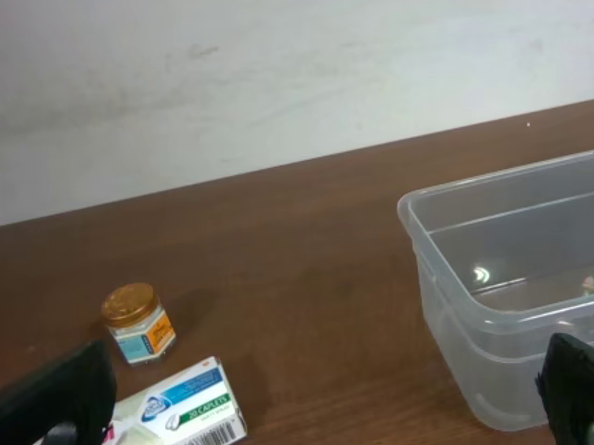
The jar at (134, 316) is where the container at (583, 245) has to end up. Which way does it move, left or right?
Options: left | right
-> left
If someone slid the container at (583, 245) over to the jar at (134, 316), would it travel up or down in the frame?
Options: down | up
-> down
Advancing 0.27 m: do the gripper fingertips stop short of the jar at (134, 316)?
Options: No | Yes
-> No
